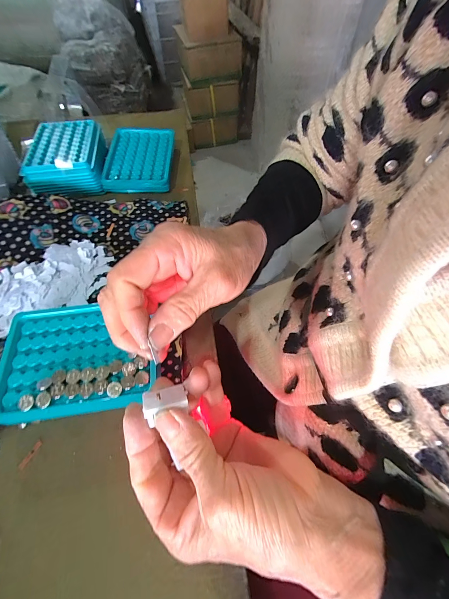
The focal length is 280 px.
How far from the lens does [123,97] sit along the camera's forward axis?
1.404m

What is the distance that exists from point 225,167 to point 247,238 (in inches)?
64.12

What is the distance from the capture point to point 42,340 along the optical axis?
25.5 cm

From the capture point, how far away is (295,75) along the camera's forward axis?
1.024 metres

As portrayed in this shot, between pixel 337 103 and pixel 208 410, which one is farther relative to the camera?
pixel 337 103

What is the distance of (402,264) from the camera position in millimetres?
120

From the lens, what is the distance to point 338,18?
2.921ft

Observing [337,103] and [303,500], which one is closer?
[303,500]

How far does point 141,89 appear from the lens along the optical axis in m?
1.460

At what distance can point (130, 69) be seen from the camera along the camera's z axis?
1.404m

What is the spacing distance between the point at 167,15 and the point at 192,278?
2783 millimetres

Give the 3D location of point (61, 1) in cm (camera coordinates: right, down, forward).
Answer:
(-76.5, -140.4, 123.5)

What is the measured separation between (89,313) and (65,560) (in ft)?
0.603

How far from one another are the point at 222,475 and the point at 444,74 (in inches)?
9.94

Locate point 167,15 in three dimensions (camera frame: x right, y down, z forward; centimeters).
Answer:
(-42.1, -211.3, 196.9)

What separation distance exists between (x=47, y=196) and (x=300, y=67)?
43.52 inches

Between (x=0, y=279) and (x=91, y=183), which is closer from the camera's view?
(x=0, y=279)

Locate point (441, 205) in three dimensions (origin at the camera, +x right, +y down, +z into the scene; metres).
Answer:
(0.084, -0.037, 0.108)

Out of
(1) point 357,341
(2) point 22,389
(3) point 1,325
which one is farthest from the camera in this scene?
(3) point 1,325

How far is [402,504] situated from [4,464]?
1.051 ft

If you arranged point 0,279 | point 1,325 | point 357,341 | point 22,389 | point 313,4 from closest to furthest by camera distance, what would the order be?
1. point 357,341
2. point 22,389
3. point 1,325
4. point 0,279
5. point 313,4

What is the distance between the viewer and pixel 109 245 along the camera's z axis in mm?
344

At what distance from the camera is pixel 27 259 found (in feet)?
1.065
